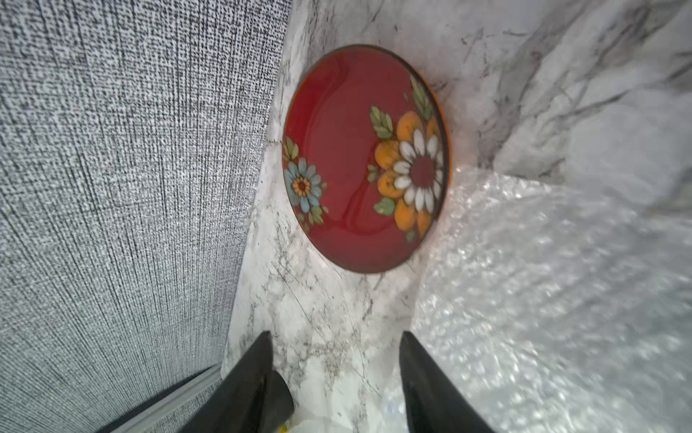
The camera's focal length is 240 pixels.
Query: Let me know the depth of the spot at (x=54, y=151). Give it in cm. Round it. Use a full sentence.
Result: The z-distance from the camera to the spot at (x=54, y=151) is 23 cm.
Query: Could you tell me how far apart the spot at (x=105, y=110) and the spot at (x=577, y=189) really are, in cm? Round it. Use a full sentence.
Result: The distance separating the spot at (x=105, y=110) and the spot at (x=577, y=189) is roughly 37 cm.
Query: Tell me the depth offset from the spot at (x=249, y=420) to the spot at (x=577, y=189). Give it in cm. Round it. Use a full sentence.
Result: The spot at (x=577, y=189) is farther from the camera than the spot at (x=249, y=420) by 4 cm.
